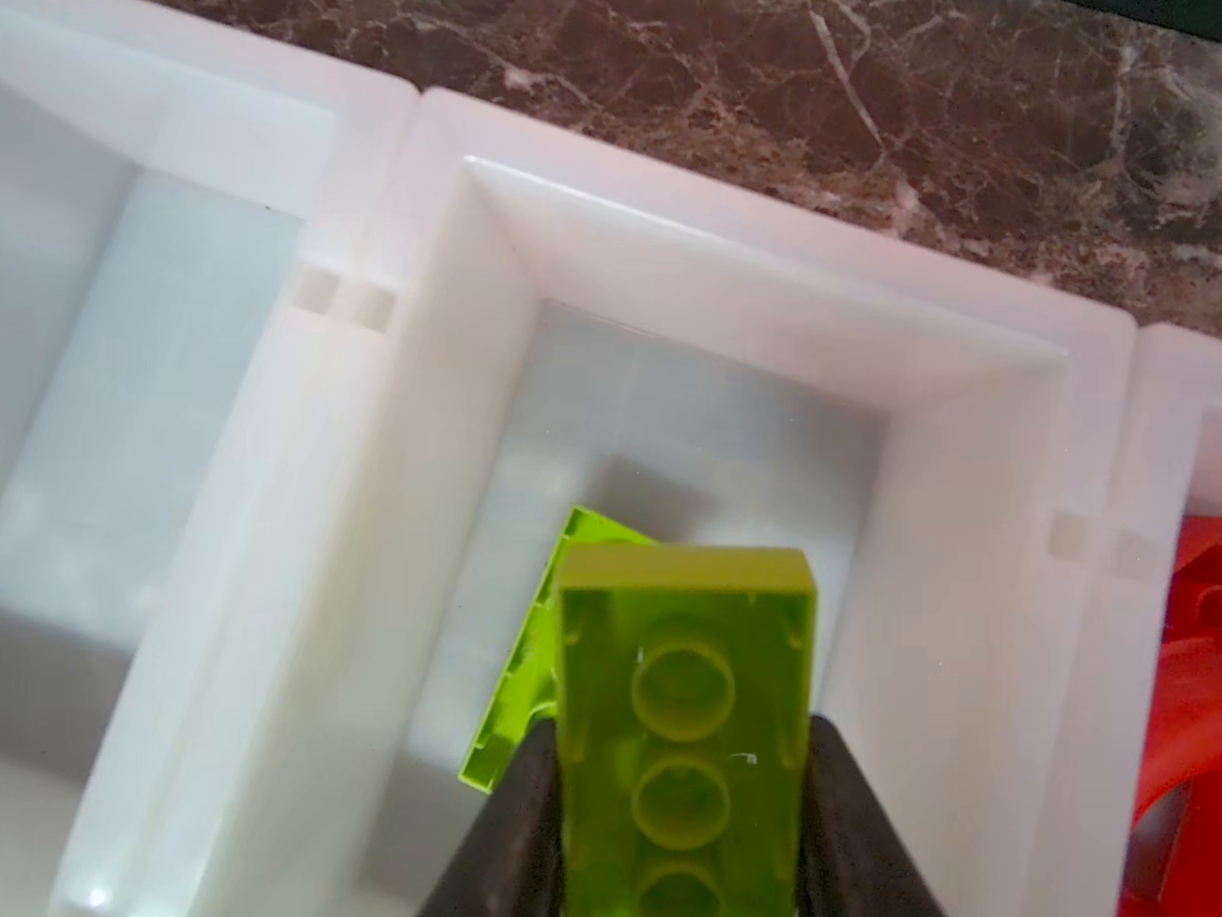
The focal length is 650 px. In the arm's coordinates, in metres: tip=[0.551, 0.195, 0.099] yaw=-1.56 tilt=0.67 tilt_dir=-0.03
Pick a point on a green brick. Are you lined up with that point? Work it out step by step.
Green brick: at (523, 699)
Where the gripper would land if lowered straight down: (676, 745)
Error right in the image ≈ -0.034 m
Error up in the image ≈ -0.009 m, after correcting for the viewing angle (in raw pixels, the point is above the landing spot)
Image right, in the arm's axes = (cos(yaw), sin(yaw)) = (cos(-1.56), sin(-1.56)) = (0.011, -1.000)
Image up, in the arm's axes = (-sin(yaw), cos(yaw)) = (1.000, 0.011)
Move = error right · image right + error up · image up = -0.034 · (0.011, -1.000) + (-0.009) · (1.000, 0.011) = (-0.009, 0.034) m
Goal = tip + move = (0.551, 0.195) + (-0.009, 0.034) = (0.542, 0.229) m
Distance to move = √((-0.009)² + 0.034²) = 0.035 m
Lined up (within 0.02 m)? 0.035 ≥ 0.02, so no
